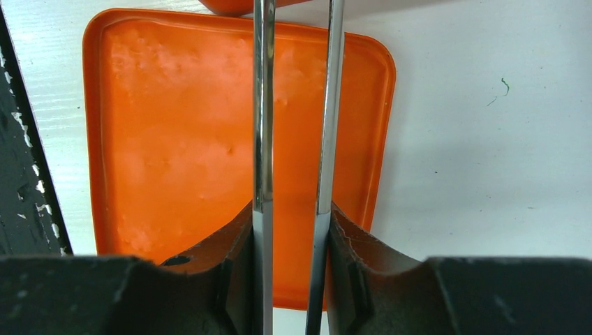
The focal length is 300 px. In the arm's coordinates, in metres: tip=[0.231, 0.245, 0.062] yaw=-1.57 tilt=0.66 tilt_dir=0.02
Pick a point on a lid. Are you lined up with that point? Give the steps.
Lid: at (174, 139)
Where the gripper would land if lowered vertically: (292, 175)
Error right in the picture ≈ -0.078 m
Error up in the picture ≈ 0.023 m
Picture right, in the arm's axes = (cos(yaw), sin(yaw)) = (cos(-1.57), sin(-1.57)) = (0.001, -1.000)
Picture up, in the arm's axes = (-sin(yaw), cos(yaw)) = (1.000, 0.001)
Move = error right × picture right + error up × picture up = -0.078 × (0.001, -1.000) + 0.023 × (1.000, 0.001) = (0.023, 0.078) m
New position = tip + move = (0.231, 0.245) + (0.023, 0.078) = (0.254, 0.323) m
Distance to move = √(0.023² + 0.078²) = 0.081 m
Lined up (within 0.02 m)? 0.081 ≥ 0.02, so no
